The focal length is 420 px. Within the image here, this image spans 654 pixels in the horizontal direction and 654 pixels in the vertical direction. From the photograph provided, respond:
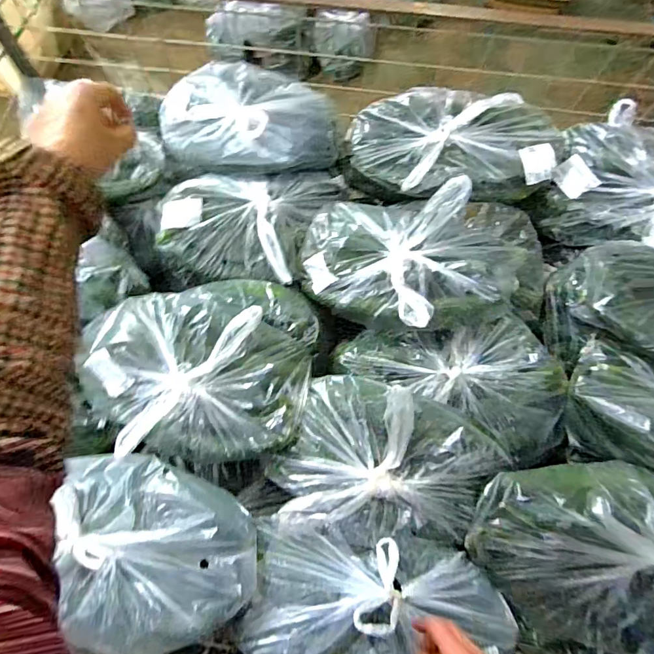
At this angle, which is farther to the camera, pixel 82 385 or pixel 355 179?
pixel 355 179

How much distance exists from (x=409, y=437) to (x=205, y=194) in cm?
53.8

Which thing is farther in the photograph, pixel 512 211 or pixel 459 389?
pixel 512 211

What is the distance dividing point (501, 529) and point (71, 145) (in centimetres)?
59.2

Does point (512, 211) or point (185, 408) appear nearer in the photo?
point (185, 408)

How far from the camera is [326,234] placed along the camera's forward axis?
74.0cm

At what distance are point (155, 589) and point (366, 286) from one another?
510 millimetres

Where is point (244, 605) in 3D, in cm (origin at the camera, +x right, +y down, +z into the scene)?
(-10.0, 33.0, 49.4)

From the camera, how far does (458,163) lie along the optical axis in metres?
0.820

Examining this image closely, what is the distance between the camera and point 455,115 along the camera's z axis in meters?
0.827

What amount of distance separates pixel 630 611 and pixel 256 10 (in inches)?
74.43

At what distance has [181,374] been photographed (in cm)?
58.8

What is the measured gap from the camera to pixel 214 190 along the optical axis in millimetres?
751

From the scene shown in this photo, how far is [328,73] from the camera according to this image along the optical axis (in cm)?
169.5

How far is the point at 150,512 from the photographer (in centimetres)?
51.5

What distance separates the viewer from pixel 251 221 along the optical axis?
74.7cm

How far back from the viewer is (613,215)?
30.69 inches

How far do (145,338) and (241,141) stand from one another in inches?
15.43

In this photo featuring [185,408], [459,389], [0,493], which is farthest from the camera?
[459,389]

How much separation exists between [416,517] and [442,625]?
0.397 ft

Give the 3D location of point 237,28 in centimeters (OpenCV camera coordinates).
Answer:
(-37.1, -122.0, 169.3)

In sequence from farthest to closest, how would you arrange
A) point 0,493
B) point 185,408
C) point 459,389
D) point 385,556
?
1. point 459,389
2. point 185,408
3. point 385,556
4. point 0,493

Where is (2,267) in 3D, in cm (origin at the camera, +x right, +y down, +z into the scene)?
(-20.3, -3.7, 24.6)
